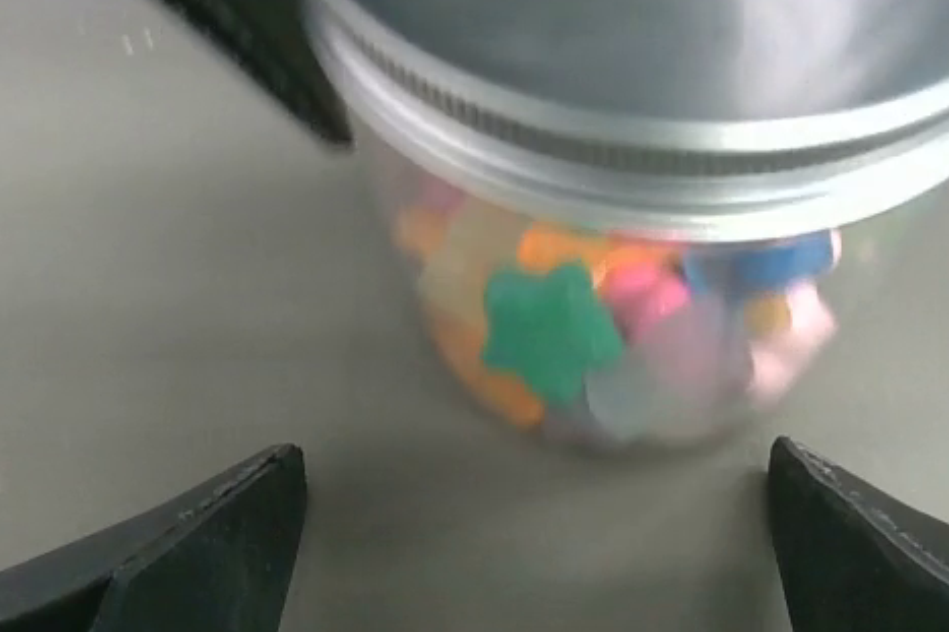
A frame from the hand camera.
How far laterally do the gripper fingers have to travel to be aligned with the round silver lid at (716, 13), in m? Answer in a sentence. That's 0.015m right.
